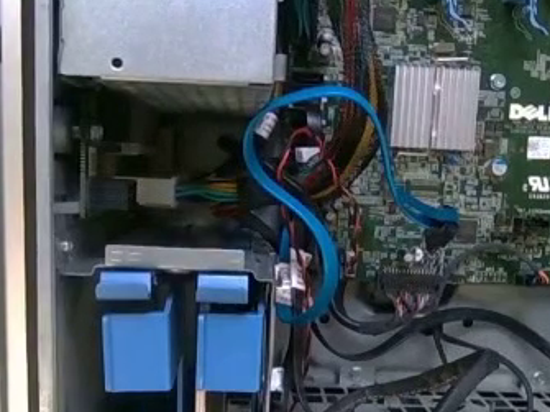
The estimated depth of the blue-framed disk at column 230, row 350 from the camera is 8.2 in.
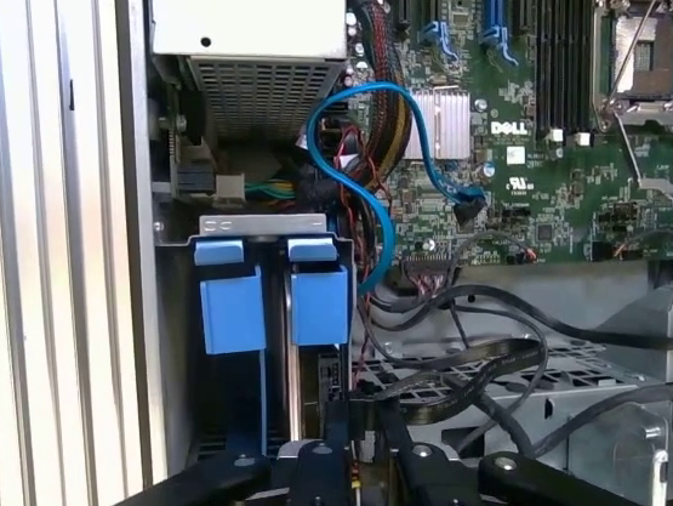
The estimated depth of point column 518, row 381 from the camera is 10.7 in.
